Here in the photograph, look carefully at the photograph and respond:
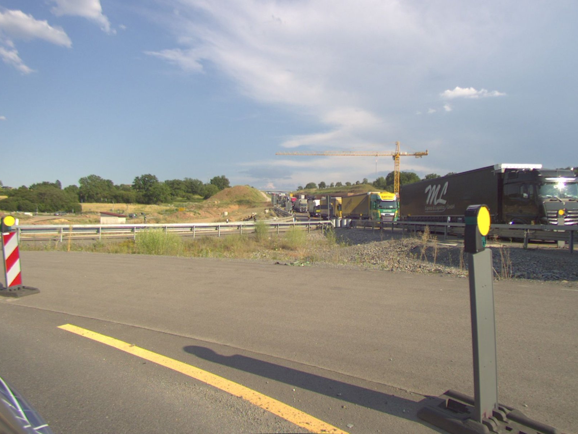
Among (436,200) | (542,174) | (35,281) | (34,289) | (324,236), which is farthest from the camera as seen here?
(324,236)

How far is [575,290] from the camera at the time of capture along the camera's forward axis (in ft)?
19.8

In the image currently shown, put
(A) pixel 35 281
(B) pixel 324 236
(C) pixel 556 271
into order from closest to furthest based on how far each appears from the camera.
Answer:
1. (A) pixel 35 281
2. (C) pixel 556 271
3. (B) pixel 324 236

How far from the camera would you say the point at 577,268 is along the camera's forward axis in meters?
8.85

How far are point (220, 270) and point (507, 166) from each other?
685 inches

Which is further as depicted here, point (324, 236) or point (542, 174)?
point (324, 236)

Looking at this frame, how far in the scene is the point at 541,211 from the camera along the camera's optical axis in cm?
1653

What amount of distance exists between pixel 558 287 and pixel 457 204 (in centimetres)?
1854

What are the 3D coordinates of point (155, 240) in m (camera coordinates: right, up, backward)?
(-5.98, -1.04, -16.39)

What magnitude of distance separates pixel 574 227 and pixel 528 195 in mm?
6596

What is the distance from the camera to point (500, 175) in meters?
19.3

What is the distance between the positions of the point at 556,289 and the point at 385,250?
1227cm

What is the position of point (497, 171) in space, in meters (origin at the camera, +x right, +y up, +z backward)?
(11.42, 2.37, -19.37)

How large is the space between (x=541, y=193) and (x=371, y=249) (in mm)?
8507

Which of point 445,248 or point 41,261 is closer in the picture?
point 41,261

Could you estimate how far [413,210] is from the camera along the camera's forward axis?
30.1 m

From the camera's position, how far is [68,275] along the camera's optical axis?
9.05 meters

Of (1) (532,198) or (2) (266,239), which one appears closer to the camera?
(1) (532,198)

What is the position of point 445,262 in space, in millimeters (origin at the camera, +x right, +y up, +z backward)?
(5568, -1577, -12707)

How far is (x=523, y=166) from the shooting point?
19.4 metres

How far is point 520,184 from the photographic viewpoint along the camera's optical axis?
17.6 meters

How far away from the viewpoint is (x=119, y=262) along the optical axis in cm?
1100

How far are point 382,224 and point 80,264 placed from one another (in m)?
23.5
